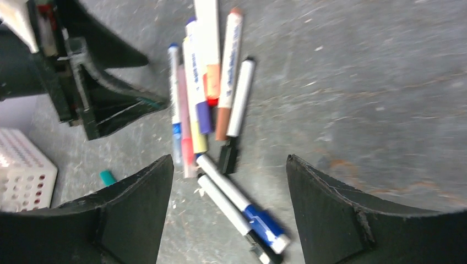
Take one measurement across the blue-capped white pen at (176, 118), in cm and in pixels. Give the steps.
True span ~ 13.3 cm
Endpoints: (173, 43), (178, 165)
Apparent span = sqrt((178 - 173)**2 + (165 - 43)**2) = 122 px
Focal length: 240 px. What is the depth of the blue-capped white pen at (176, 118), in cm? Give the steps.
Depth = focal length * true span / apparent span = 240 * 13.3 / 122 = 26.2 cm
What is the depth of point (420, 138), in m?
0.14
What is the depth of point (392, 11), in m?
0.15
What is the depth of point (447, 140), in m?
0.14
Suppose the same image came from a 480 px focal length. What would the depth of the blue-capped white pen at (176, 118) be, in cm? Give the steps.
Depth = focal length * true span / apparent span = 480 * 13.3 / 122 = 52.3 cm
